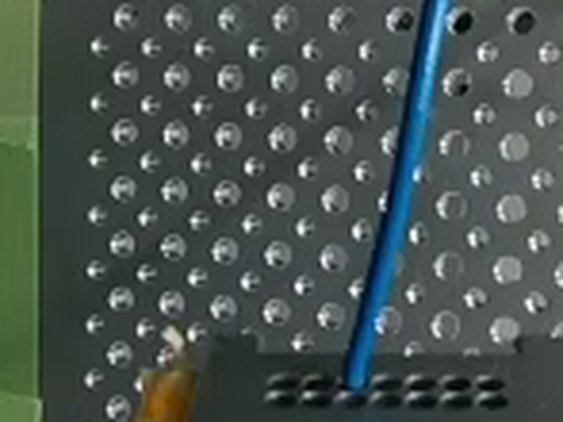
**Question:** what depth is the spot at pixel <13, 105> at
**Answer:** About 43.1 cm.

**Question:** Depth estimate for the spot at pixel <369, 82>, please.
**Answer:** About 38.3 cm.

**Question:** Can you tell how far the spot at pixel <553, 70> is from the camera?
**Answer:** About 36.2 cm.

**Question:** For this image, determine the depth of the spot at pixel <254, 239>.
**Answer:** About 40.0 cm.

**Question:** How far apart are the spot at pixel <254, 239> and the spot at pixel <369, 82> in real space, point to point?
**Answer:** About 6.7 cm.

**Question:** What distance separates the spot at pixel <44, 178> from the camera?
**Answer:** About 42.8 cm.

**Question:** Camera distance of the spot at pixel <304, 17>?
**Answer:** About 39.1 cm.

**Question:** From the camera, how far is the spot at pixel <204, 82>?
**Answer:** About 40.4 cm.

